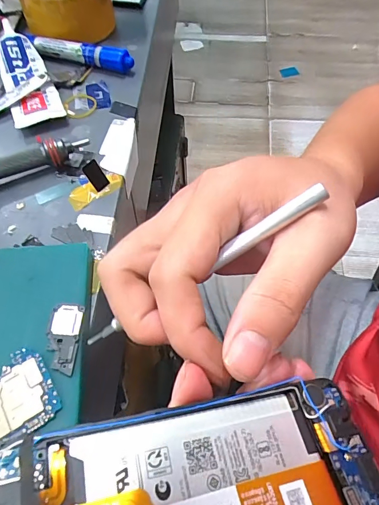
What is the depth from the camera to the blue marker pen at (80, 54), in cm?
37.2
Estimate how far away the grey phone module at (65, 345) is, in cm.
21.2
